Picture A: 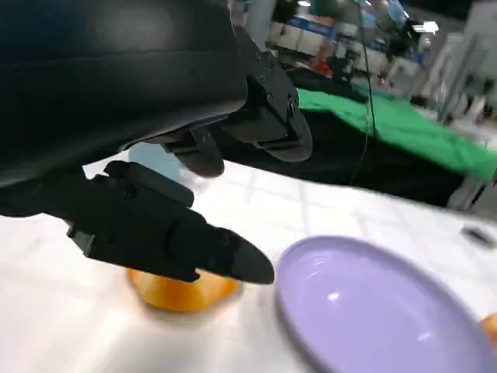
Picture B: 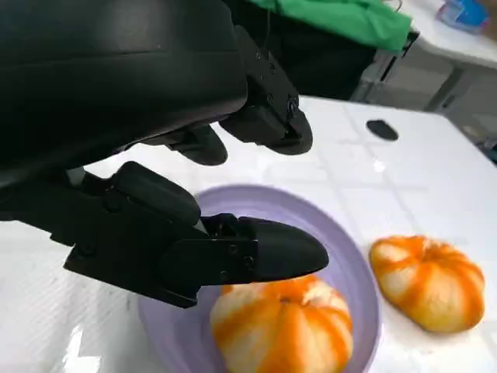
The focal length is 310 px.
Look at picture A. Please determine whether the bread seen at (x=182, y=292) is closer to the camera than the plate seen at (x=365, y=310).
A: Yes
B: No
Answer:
A
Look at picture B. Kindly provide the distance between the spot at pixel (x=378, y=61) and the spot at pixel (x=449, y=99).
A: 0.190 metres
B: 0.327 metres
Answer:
B
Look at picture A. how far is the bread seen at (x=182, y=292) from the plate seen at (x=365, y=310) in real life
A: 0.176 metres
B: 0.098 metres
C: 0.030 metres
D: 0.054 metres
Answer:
A
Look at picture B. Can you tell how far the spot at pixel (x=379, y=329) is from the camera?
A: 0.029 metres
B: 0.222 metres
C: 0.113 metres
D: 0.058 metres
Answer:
B
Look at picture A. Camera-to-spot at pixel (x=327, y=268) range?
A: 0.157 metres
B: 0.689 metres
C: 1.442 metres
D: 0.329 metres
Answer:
D
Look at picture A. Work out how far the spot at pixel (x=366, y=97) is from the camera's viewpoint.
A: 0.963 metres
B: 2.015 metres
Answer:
A
